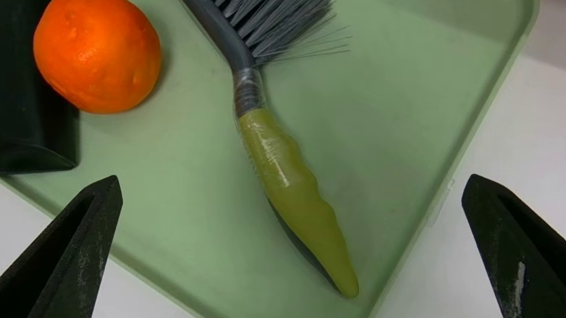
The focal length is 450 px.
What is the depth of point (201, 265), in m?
0.277
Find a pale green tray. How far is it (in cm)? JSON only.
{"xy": [382, 105], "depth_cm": 26.8}
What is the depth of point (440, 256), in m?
0.243
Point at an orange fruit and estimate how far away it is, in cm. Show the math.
Pixel: (96, 39)
Edges: (63, 96), (132, 4)
Apparent span = sqrt((132 - 63)^2 + (96 - 4)^2) = 115 px
Actual span ≈ 6.8 cm
Distance = focal length * actual span / apparent span = 450 * 6.8 / 115 = 26.6 cm
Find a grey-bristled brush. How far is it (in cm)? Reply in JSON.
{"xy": [256, 0], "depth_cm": 26.4}
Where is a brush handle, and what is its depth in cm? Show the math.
Pixel: (305, 212)
Edges: (250, 110), (350, 297)
Apparent span = sqrt((350 - 250)^2 + (297 - 110)^2) = 212 px
Actual span ≈ 11.7 cm
Distance = focal length * actual span / apparent span = 450 * 11.7 / 212 = 24.8 cm
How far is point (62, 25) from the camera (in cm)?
25.2
